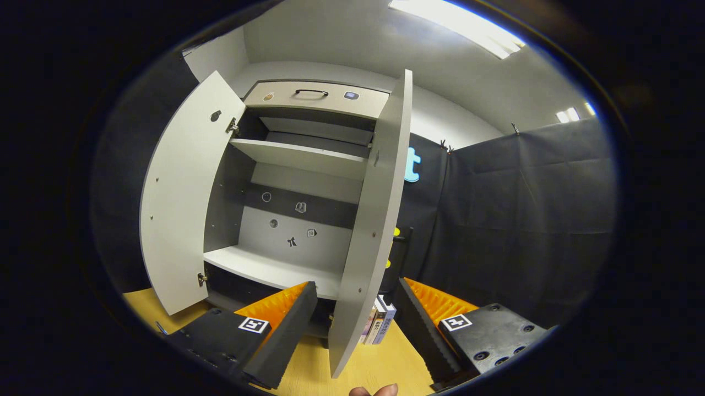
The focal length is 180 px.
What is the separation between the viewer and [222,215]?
1.693 ft

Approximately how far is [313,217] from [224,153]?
0.46 m

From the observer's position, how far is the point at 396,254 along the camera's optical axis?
1.03 meters

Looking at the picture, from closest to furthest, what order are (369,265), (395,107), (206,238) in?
1. (369,265)
2. (395,107)
3. (206,238)

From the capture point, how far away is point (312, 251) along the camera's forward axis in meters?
0.72

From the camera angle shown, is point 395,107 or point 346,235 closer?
point 395,107

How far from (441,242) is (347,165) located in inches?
32.85

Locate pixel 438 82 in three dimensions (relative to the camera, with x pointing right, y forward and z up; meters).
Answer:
(1.316, 1.893, 2.111)

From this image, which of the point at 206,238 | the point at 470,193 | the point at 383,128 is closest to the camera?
the point at 383,128

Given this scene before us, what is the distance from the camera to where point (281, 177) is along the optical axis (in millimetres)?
732

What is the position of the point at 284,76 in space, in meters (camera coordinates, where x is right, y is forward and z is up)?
(-0.877, 1.555, 1.821)

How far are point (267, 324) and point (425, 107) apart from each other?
2.65 metres

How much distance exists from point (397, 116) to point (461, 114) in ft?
9.59

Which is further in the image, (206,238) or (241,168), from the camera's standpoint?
(241,168)

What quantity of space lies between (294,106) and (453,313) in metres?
0.63

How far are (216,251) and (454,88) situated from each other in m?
3.40

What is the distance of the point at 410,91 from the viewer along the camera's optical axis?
0.23 meters

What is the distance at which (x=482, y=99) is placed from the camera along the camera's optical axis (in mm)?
1848

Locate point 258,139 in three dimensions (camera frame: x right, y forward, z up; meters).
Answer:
(-0.414, 0.638, 0.309)

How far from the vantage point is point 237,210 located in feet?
2.08

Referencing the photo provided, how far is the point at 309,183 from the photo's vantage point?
0.75 meters

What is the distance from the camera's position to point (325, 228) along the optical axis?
0.74 metres

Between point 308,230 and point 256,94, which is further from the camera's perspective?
point 308,230
